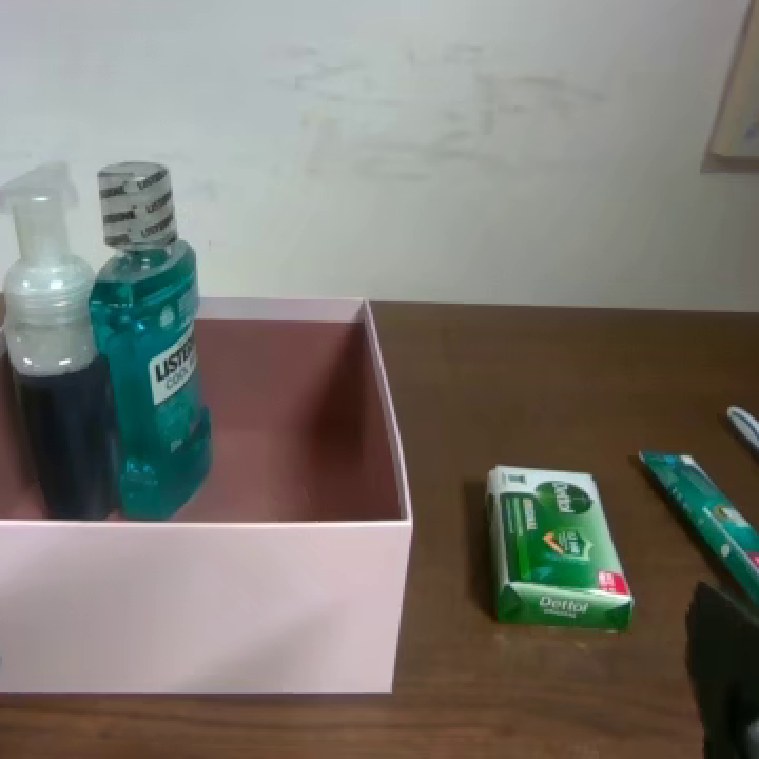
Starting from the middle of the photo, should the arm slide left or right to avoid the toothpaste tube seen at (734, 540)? left
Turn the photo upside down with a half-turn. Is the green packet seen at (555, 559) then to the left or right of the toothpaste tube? right
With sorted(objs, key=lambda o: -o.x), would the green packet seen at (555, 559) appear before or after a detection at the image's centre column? before
